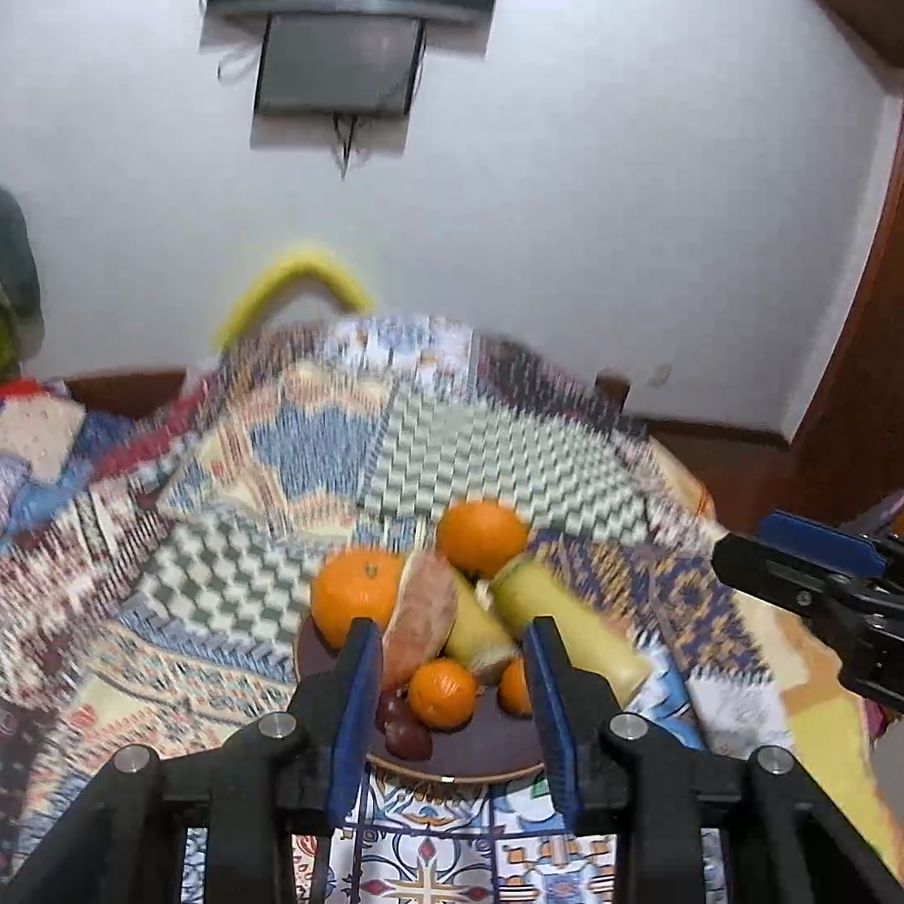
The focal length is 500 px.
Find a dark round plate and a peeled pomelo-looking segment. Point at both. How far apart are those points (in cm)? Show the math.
Dark round plate: at (497, 746), depth ≈ 23.9 cm
Peeled pomelo-looking segment: at (421, 625), depth ≈ 26.1 cm
Offset in the image plane ≈ 7.4 cm
Depth offset = 26.1 − 23.9 = 2.2 cm
Distance = √(offset in the image plane² + depth offset²) = √(7.4² + 2.2²) = 7.7 cm
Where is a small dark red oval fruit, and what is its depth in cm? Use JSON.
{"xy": [407, 739], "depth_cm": 23.3}
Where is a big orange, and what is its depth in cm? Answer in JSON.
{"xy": [357, 581], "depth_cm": 27.2}
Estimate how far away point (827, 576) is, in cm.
11.6
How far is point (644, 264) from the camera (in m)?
1.399
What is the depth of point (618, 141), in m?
1.112
